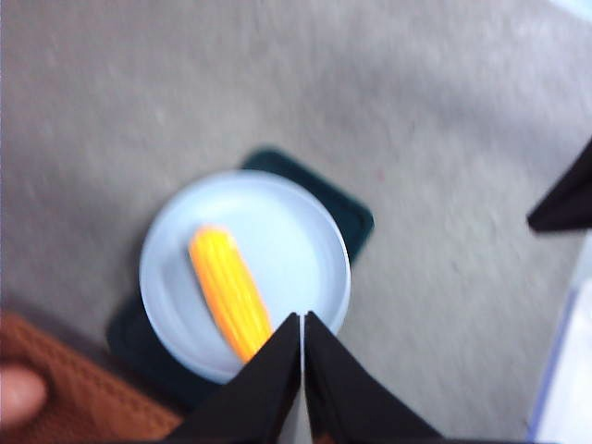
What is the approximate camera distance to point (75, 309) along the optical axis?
15.87 inches

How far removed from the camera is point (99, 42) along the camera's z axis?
0.537 metres

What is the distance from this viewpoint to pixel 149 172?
18.73 inches

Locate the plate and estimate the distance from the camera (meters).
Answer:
(277, 222), 0.467 meters

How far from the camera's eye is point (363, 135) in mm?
537

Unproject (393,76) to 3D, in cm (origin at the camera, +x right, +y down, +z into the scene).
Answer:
(12.6, -20.3, 58.5)

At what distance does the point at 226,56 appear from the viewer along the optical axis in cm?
55.7

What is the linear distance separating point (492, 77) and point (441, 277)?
0.327 metres

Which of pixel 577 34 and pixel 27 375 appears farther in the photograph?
pixel 577 34

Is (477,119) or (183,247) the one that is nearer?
(183,247)

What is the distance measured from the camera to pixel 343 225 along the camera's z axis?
48.0 centimetres

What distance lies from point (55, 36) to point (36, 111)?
0.384 ft

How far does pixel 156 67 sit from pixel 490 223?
458mm

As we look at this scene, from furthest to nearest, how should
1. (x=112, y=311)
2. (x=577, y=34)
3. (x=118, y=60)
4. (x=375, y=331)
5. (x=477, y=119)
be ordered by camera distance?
(x=577, y=34) → (x=477, y=119) → (x=118, y=60) → (x=375, y=331) → (x=112, y=311)

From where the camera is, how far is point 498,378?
435 mm

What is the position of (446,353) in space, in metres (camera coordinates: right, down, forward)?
(0.149, 0.136, 0.438)

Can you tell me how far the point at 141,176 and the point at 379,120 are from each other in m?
0.303

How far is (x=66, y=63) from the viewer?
0.519 meters
